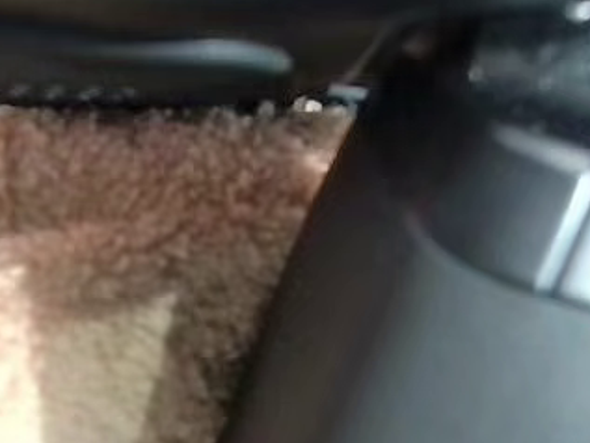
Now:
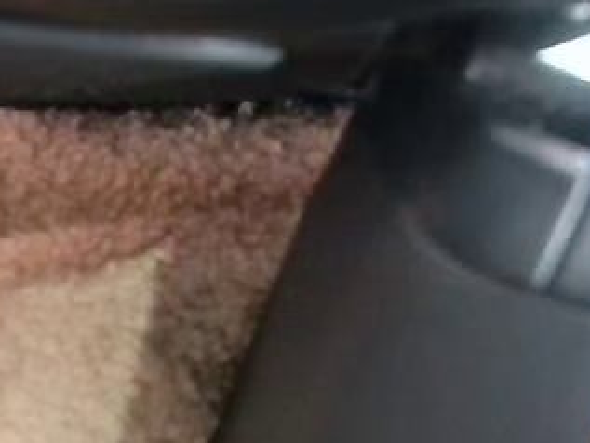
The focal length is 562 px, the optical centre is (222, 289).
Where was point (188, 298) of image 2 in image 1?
moved
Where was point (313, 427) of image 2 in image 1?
on the gripper
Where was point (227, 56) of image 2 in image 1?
on the gripper
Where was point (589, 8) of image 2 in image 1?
on the gripper
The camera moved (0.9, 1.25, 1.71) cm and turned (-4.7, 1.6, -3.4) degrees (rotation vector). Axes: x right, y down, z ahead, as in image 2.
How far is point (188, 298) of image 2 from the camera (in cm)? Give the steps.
Same point in image 1: it moved, so can't triangulate
Estimated depth ~ 7.7 cm
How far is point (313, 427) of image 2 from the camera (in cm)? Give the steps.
Same point in image 1: it moves with the camera, so can't triangulate
Estimated depth ~ 6.0 cm
